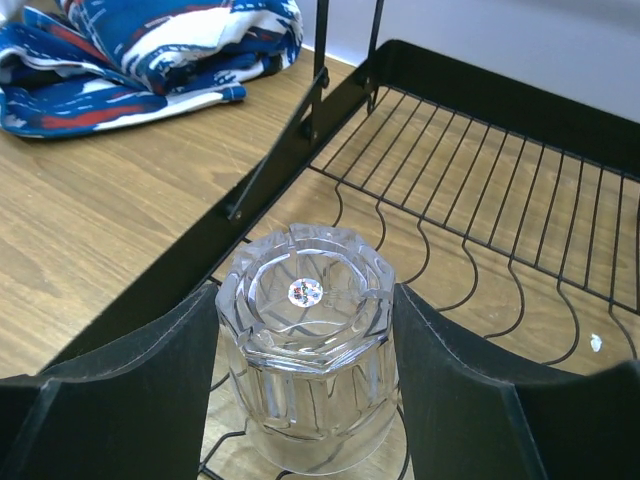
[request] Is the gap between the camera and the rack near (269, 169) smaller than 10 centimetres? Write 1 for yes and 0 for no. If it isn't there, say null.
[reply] 0
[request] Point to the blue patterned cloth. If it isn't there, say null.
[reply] (149, 60)
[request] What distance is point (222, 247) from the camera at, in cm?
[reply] approximately 25.7 centimetres
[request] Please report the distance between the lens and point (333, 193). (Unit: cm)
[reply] approximately 34.0 centimetres
